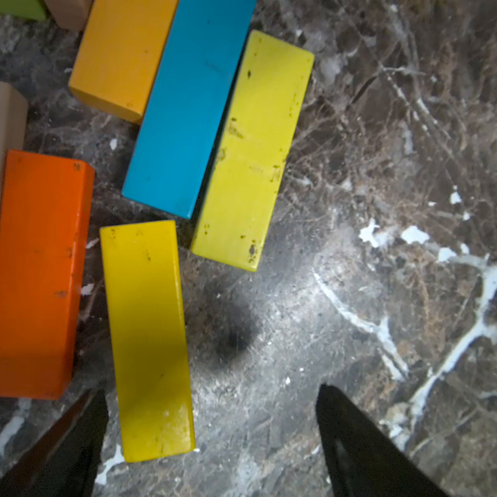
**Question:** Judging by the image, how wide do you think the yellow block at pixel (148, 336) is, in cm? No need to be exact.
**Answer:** 3 cm

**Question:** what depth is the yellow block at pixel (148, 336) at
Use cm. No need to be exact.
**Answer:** 11 cm

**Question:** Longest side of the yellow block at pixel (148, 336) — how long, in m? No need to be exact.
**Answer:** 0.09 m

